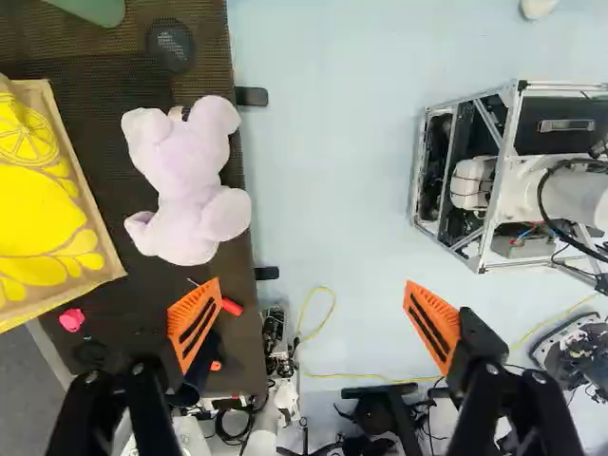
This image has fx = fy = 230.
<question>Estimate the distance from the camera to the lilac plush toy at (189, 180). [cm]</question>
<answer>37.4 cm</answer>
<question>how far away is the surface at (267, 209) from the camera in this shot
[cm]</question>
<answer>116.2 cm</answer>
<question>Estimate the camera's range to the surface at (364, 14). [cm]</question>
<answer>88.6 cm</answer>
<question>Please estimate how far the surface at (436, 151) lies from the lilac plush toy at (189, 180). [cm]</question>
<answer>104.5 cm</answer>
<question>Estimate the true distance between the surface at (315, 98) and the surface at (418, 271). [cm]</question>
<answer>108.2 cm</answer>
<question>Is the surface at (539, 194) less than 40 cm away from where the picture was taken?</question>
<answer>no</answer>
<question>Kindly provide the distance between the surface at (555, 397) and the surface at (539, 194). [cm]</question>
<answer>72.2 cm</answer>
